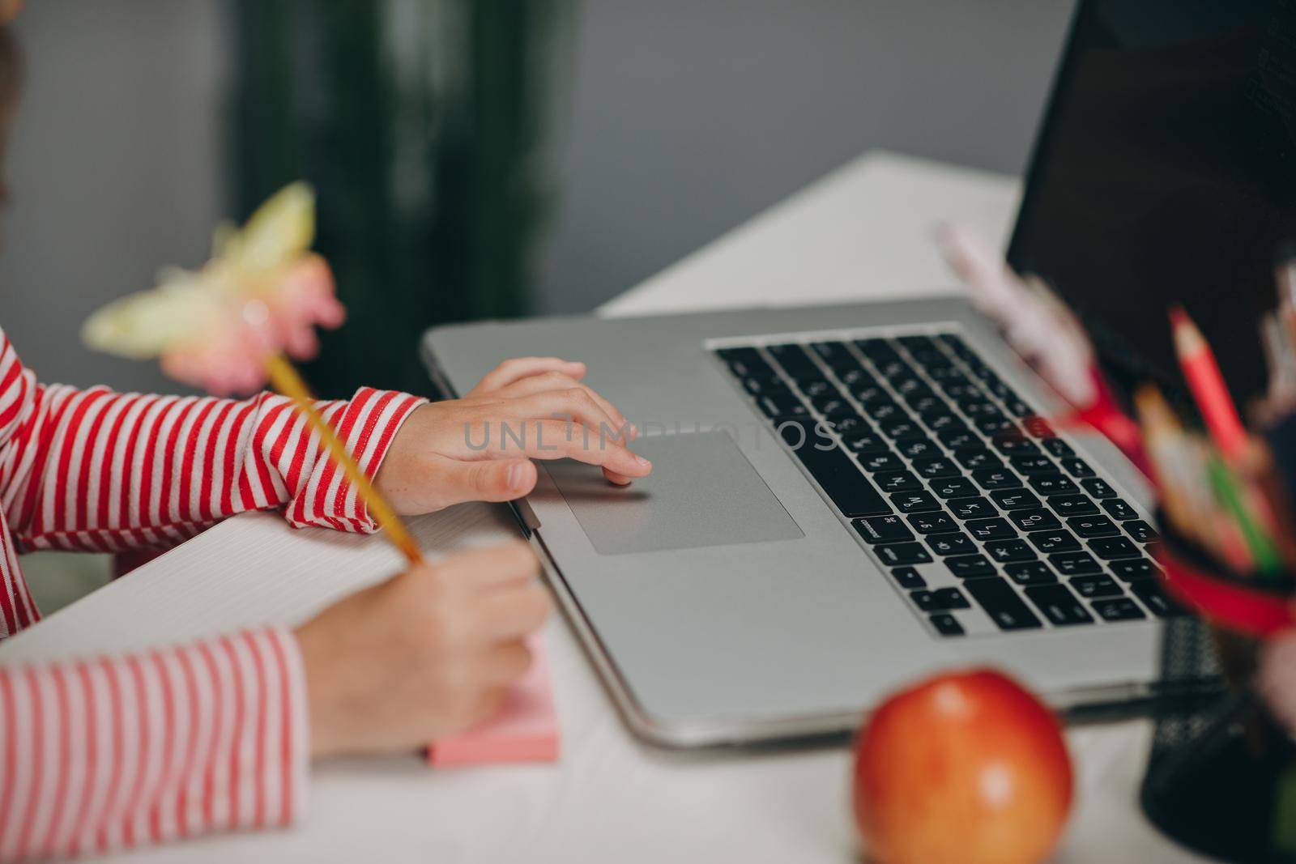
which one is more distant the laptop keyboard seen at (957,481) or the red colored pencil seen at (1208,386)
[A] the laptop keyboard
[B] the red colored pencil
A
Assess if the space bar key seen at (833,470) is at a larger distance from the camera than the yellow pencil seen at (343,457).
[A] Yes
[B] No
A
Compute the depth of the point at (1059,474) in camera coordinates.
[A] 794.3 centimeters
[B] 192.1 centimeters
[C] 390.6 centimeters
[D] 94.5 centimeters
D
distance camera the point at (855,529)
[A] 176.9 centimeters
[B] 251.1 centimeters
[C] 87.7 centimeters
[D] 124.6 centimeters
C
Estimate the distance that separates the red colored pencil seen at (1208,386) and the yellow pencil seen at (343,457).
[A] 65.7 centimeters
[B] 31.8 centimeters
[C] 15.4 centimeters
[D] 7.5 centimeters
B
